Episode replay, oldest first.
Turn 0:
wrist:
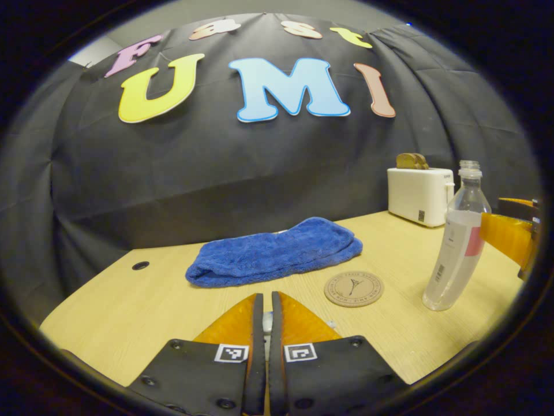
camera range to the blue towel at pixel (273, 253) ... 0.38 meters
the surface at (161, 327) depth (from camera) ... 0.19 meters
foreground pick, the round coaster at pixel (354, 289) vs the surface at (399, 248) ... The round coaster at pixel (354, 289)
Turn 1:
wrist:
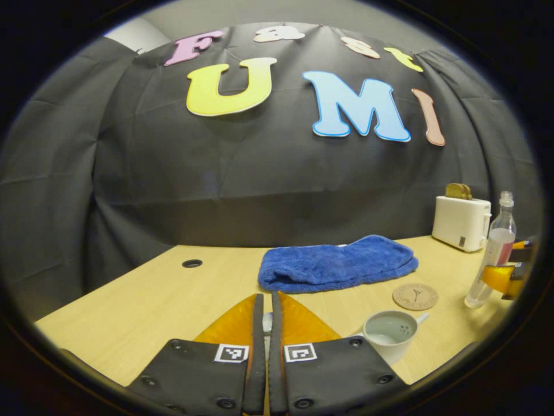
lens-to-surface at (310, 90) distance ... 0.53 meters
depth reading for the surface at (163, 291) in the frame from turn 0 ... 0.29 meters
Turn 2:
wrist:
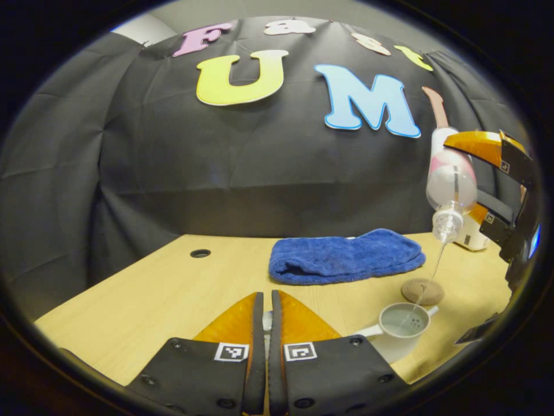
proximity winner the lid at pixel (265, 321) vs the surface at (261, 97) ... The lid at pixel (265, 321)
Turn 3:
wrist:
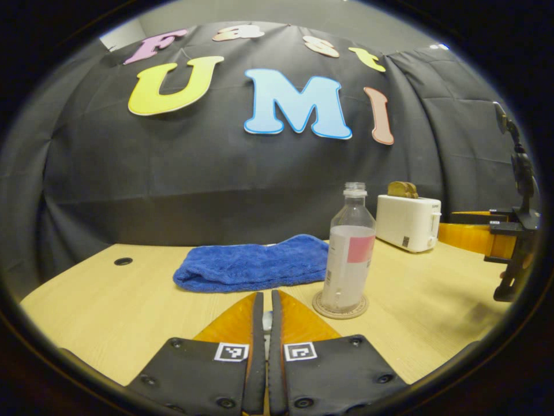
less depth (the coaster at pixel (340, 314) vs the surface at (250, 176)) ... The coaster at pixel (340, 314)
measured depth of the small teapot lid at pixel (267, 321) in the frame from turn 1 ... 0.09 meters
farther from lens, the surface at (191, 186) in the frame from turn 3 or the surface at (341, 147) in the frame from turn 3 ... The surface at (341, 147) in the frame from turn 3
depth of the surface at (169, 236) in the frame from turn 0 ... 0.55 meters
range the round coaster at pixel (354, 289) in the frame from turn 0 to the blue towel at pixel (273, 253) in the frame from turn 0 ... 0.19 meters
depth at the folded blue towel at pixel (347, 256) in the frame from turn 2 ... 0.38 meters
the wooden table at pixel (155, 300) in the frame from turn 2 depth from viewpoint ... 0.23 meters
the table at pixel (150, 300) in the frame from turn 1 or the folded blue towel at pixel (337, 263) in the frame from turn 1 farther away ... The folded blue towel
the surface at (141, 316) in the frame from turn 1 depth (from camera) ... 0.19 meters
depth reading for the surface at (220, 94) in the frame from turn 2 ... 0.49 meters
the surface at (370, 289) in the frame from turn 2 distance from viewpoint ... 0.29 meters
